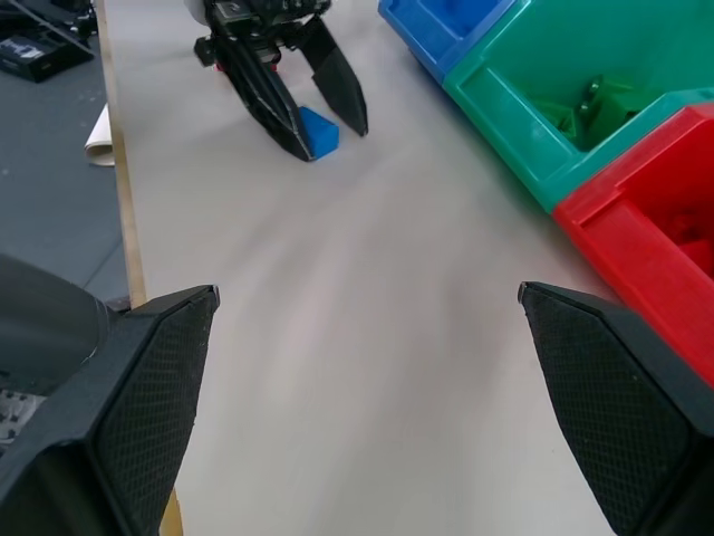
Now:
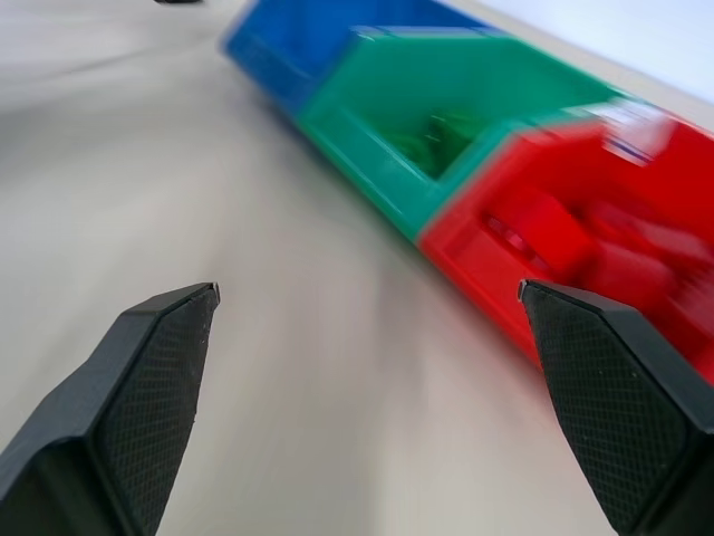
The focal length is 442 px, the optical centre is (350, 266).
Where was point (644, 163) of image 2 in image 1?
out of view
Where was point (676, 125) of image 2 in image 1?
out of view
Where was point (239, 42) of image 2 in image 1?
[396, 3]
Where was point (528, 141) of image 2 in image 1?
[702, 114]
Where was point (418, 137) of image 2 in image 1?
[571, 106]
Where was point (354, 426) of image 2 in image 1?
[464, 376]
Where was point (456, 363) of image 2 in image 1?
hidden
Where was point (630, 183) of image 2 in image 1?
out of view
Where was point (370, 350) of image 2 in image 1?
[490, 311]
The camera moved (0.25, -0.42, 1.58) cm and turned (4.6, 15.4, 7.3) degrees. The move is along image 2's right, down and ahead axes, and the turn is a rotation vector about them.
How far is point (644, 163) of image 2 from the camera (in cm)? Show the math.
In image 1: out of view, so can't triangulate
Depth ≈ 26.7 cm
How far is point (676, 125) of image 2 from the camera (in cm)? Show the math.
In image 1: out of view, so can't triangulate
Depth ≈ 25.3 cm
